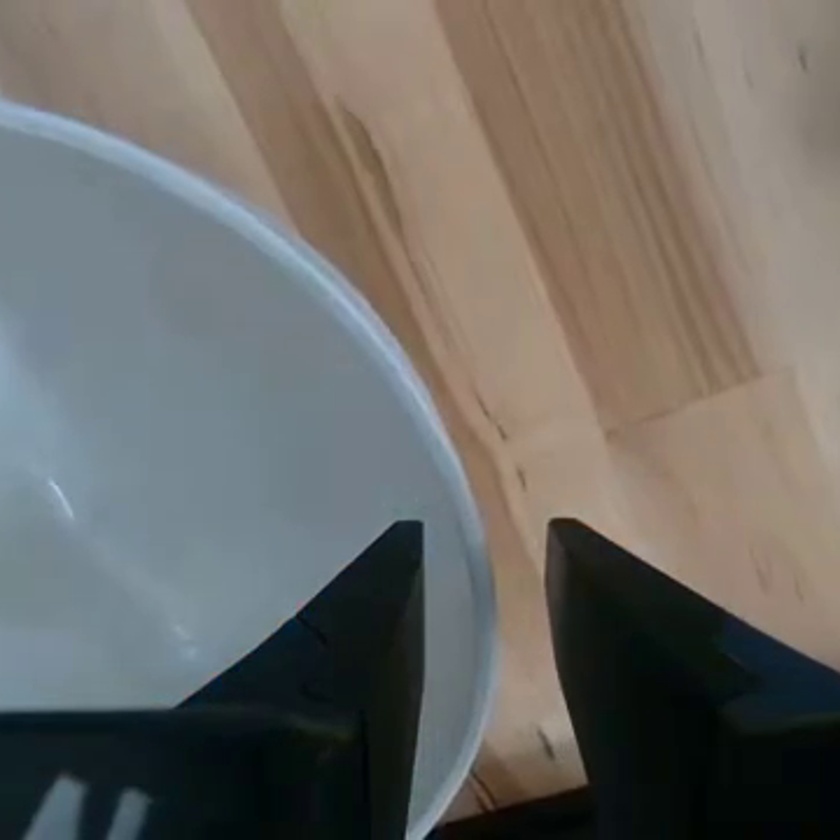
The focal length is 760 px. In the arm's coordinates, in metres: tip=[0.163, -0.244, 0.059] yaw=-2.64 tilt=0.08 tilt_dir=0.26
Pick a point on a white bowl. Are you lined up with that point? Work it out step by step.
White bowl: at (52, 430)
Spot straight below the gripper: (491, 394)
Error right in the picture ≈ -0.100 m
Error up in the picture ≈ -0.006 m
Picture right, in the arm's axes = (cos(yaw), sin(yaw)) = (cos(-2.64), sin(-2.64)) = (-0.877, -0.481)
Picture up, in the arm's axes = (-sin(yaw), cos(yaw)) = (0.481, -0.877)
Move = error right * picture right + error up * picture up = -0.100 * (-0.877, -0.481) + (-0.006) * (0.481, -0.877) = (0.085, 0.053) m
New position = tip + move = (0.163, -0.244) + (0.085, 0.053) = (0.248, -0.191) m
Length of the move = sqrt(0.085^2 + 0.053^2) = 0.100 m
Lined up (within 0.02 m)? 0.100 >= 0.02, so no
